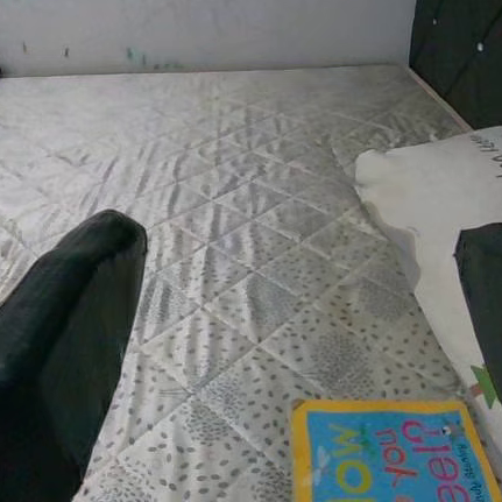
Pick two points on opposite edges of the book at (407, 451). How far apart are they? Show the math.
Physical span ≈ 18.8 cm
Endpoints: (292, 451), (483, 451)
Apparent span = 483 − 292 = 191 px
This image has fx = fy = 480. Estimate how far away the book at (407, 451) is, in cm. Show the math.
Distance from the camera = focal length × physical span / apparent span = 480 × 18.8 / 191 = 47.2 cm
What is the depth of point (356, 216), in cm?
80.2
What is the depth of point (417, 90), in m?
1.26
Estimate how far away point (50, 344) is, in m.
0.06
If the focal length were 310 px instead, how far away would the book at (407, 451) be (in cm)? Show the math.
Distance from the camera = focal length × physical span / apparent span = 310 × 18.8 / 191 = 30.5 cm
